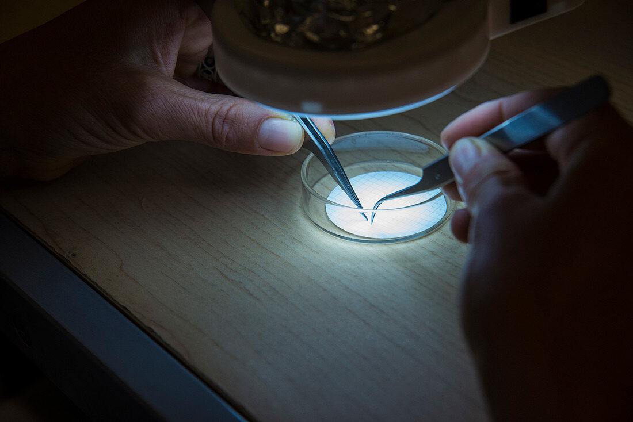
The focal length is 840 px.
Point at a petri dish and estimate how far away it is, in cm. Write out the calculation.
Pixel: (372, 184)
Endpoints: (301, 193), (452, 200)
Span in pixels = sqrt((452 - 301)^2 + (200 - 193)^2) = 151 px
Real span: about 6.7 cm
Depth = focal length * real span / span in pixels = 840 * 6.7 / 151 = 37.3 cm
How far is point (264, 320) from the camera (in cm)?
31.9
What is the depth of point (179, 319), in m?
0.321
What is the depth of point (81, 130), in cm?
38.2
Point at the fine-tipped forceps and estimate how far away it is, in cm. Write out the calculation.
Pixel: (519, 130)
Endpoints: (372, 214), (605, 85)
Span in pixels = sqrt((605 - 372)^2 + (214 - 85)^2) = 266 px
Real span: about 8.9 cm
Depth = focal length * real span / span in pixels = 840 * 8.9 / 266 = 28.1 cm
